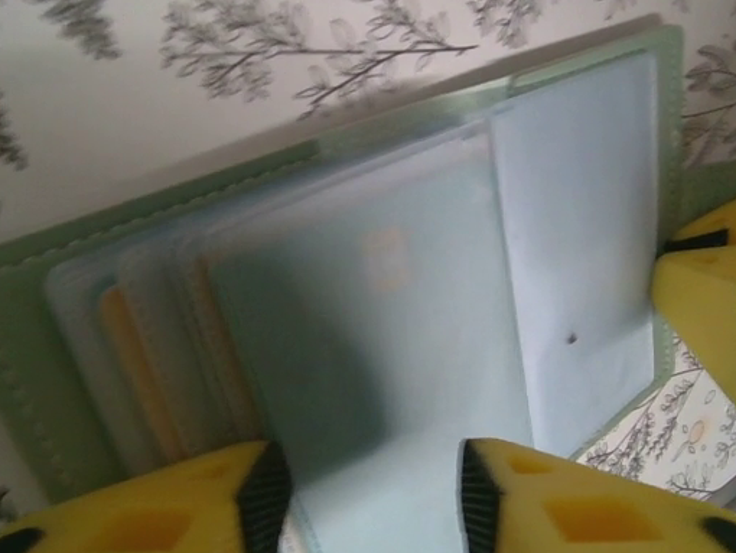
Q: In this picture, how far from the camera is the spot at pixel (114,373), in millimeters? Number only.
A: 85
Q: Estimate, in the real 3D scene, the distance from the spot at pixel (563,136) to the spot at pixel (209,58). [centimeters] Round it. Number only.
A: 8
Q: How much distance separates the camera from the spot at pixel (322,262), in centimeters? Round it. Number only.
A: 9
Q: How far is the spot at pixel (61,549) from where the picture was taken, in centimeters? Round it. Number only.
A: 6
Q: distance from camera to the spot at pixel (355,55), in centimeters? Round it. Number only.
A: 10
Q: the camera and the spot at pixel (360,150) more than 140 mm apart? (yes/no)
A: No
